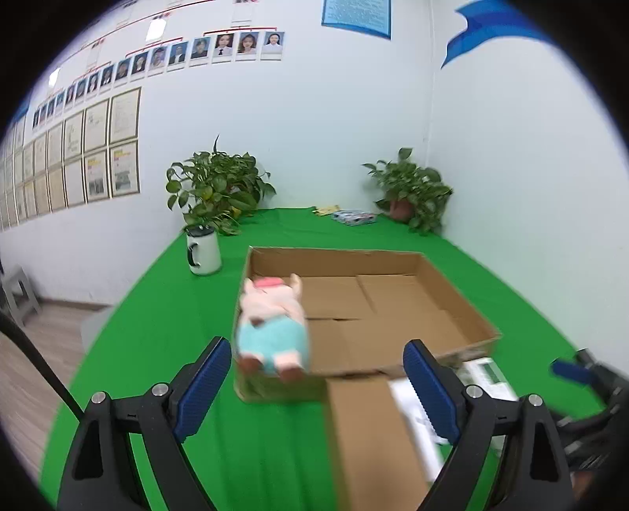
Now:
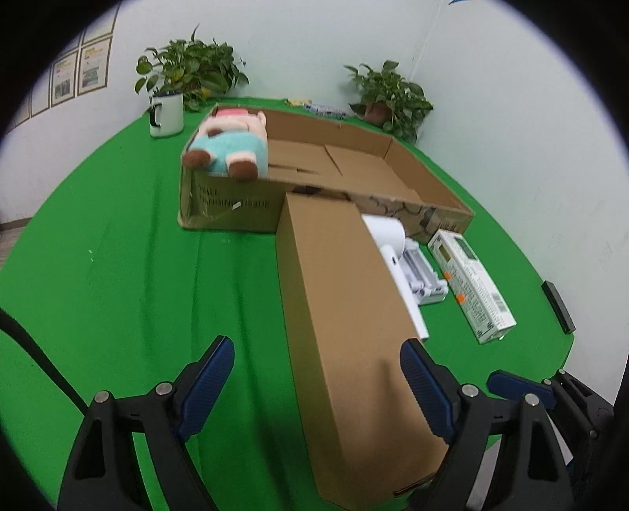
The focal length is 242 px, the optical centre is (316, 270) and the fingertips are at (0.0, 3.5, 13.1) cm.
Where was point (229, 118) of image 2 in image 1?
[267, 299]
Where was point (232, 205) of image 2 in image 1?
[283, 388]
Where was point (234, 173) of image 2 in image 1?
[283, 379]
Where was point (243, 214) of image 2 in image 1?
[292, 392]
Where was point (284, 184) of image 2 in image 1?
[325, 376]
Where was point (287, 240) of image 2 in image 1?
[333, 424]
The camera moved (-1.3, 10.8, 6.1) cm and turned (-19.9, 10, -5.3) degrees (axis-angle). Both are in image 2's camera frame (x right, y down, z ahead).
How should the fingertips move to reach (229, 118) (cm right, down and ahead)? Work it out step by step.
Match in image 1: (267, 299)
Lens distortion: too large to triangulate
Estimated depth ≈ 23.7 cm
Right of the camera ≈ -10.6 cm
Down from the camera ≈ -18.4 cm
From the fingertips = (right, down, depth) - fingertips = (-10.6, -18.4, 23.7) - (0.0, 3.5, 13.1) = (-10.6, -21.9, 10.6) cm
Is that point where the fingertips would close? no
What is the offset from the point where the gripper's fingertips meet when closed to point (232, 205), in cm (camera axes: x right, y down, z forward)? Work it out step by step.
Match in image 1: (283, 388)
Lens distortion: too large to triangulate
Estimated depth ≈ 23.0 cm
Right of the camera ≈ -8.6 cm
Down from the camera ≈ -6.6 cm
From the fingertips = (right, down, depth) - fingertips = (-8.6, -6.6, 23.0) - (0.0, 3.5, 13.1) = (-8.6, -10.1, 9.9) cm
Is that point where the fingertips would close? no
